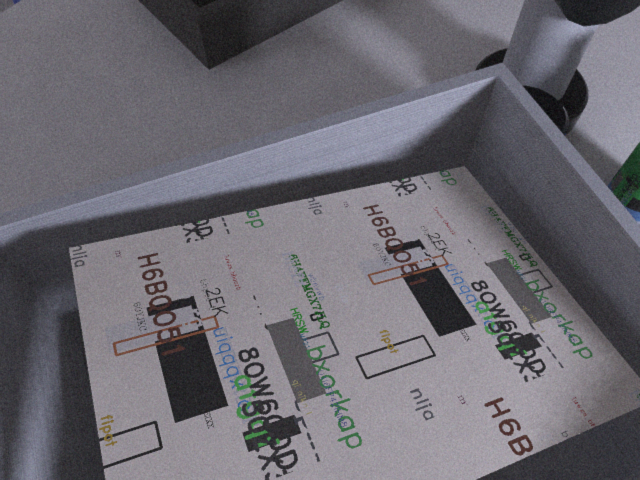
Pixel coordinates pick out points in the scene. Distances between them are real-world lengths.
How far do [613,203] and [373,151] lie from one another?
17.4 cm

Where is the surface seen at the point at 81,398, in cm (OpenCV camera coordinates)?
(-18.9, 12.6, 43.3)

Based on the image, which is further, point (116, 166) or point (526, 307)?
point (116, 166)

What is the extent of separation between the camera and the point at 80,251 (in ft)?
1.109

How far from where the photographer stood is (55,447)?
1.150 feet

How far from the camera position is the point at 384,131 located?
16.42 inches

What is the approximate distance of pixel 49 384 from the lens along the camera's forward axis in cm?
37.7

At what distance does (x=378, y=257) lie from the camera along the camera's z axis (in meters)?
0.364

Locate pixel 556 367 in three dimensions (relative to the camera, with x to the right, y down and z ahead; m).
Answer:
(0.140, 0.076, 0.323)

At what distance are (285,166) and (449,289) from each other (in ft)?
0.490

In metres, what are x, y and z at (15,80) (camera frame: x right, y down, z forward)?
(-0.368, -0.193, 0.658)

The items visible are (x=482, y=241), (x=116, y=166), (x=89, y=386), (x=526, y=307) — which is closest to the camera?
(x=526, y=307)

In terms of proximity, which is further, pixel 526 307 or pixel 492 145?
pixel 492 145

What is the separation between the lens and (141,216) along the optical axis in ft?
1.278

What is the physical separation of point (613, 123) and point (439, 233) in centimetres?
36.1

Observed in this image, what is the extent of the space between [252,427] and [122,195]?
18.1cm

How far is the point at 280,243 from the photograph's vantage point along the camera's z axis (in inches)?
14.23

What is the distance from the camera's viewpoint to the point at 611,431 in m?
0.426

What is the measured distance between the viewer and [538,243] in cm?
43.7

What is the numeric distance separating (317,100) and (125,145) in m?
0.223

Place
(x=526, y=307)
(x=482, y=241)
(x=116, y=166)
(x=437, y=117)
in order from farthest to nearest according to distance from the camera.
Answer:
(x=116, y=166) → (x=437, y=117) → (x=482, y=241) → (x=526, y=307)

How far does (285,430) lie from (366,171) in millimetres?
238
